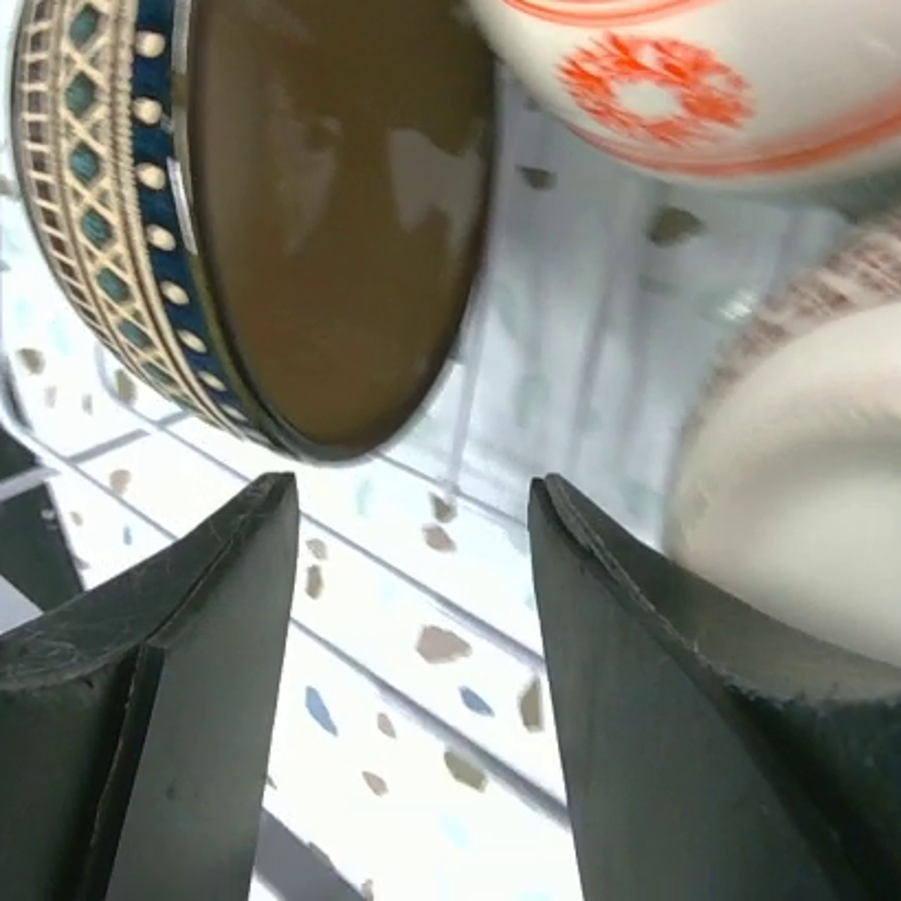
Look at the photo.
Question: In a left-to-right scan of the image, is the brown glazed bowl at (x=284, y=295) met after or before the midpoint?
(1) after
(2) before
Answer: (2) before

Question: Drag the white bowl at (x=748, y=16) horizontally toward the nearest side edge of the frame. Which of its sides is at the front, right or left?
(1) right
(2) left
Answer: (1) right

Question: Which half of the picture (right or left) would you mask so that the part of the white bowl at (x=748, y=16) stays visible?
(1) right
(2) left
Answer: (2) left

